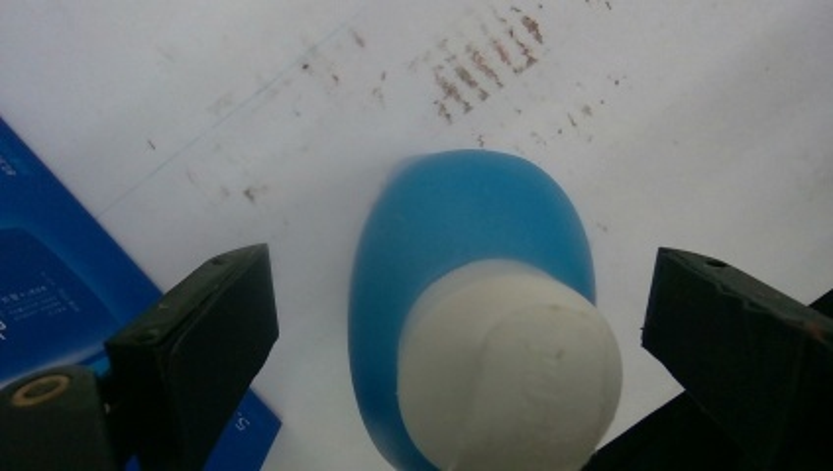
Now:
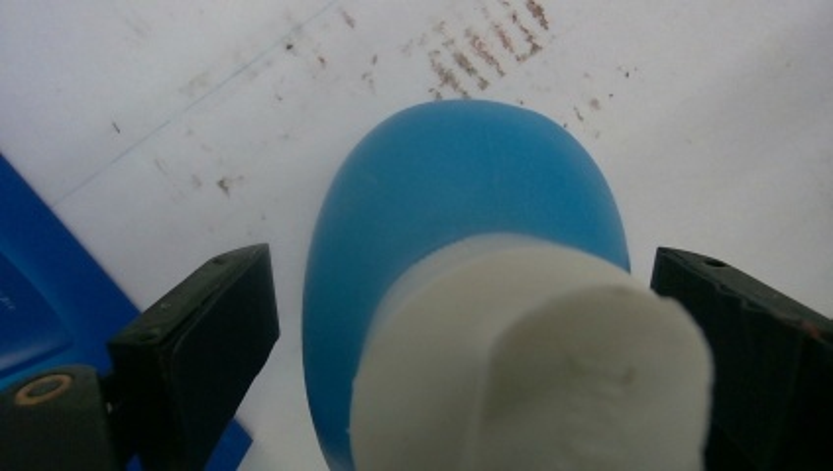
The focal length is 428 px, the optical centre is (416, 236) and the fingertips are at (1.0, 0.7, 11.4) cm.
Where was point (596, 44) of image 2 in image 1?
[587, 55]
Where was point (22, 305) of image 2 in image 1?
[83, 307]
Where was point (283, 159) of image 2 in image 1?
[303, 170]
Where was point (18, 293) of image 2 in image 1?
[79, 297]
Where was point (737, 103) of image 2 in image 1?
[720, 105]
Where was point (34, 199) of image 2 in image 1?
[81, 211]
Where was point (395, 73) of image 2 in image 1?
[403, 88]
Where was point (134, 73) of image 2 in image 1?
[166, 95]
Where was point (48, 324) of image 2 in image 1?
[104, 323]
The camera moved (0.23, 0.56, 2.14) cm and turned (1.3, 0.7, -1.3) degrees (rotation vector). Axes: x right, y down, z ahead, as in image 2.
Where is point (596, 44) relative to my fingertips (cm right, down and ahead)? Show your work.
In image 1: (587, 55)
Lens distortion: small
Corrected for the turn = (587, 55) rotated by (-1.3, -0.7, 1.3) degrees = (583, 71)
Shift in y = 71 - 44 = 27 px
Pixels from centre = 71 - 236 = -165 px
Depth = (focal length * move down - pixels from centre * move ahead) / shift = (428 * 0.56 - (-165) * 2.14) / 27 = (239.68 - (-353.1)) / 27 = 592.78 / 27 = 22.0 cm
Right of the camera = (x - centre x) * depth / focal length = (596 - 416) * 22.0 / 428 = 9.3 cm
Down from the camera = (y - centre y) * depth / focal length = (44 - 236) * 22.0 / 428 = -9.9 cm
Offset = (right, down, depth) - fingertips = (9.3, -9.9, 22.0) - (1.0, 0.7, 11.4) = (8.3, -10.6, 10.6) cm
If I closed now, would that point be between the fingertips? no
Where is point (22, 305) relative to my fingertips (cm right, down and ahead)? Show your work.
In image 1: (83, 307)
Lens distortion: small
Corrected for the turn = (83, 307) rotated by (-1.3, -0.7, 1.3) degrees = (72, 310)
Shift in x = 72 - 22 = 50 px
Pixels from centre = 72 - 416 = -344 px
Depth = (focal length * move right - pixels from centre * move ahead) / shift = (428 * 0.23 - (-344) * 2.14) / 50 = (98.44 - (-736.16)) / 50 = 834.6 / 50 = 16.7 cm
Right of the camera: about -15.6 cm
Down from the camera: about 2.7 cm
Offset = (right, down, depth) - fingertips = (-15.6, 2.7, 16.7) - (1.0, 0.7, 11.4) = (-16.6, 2.0, 5.3) cm
If I closed now, would that point be between the fingertips? no
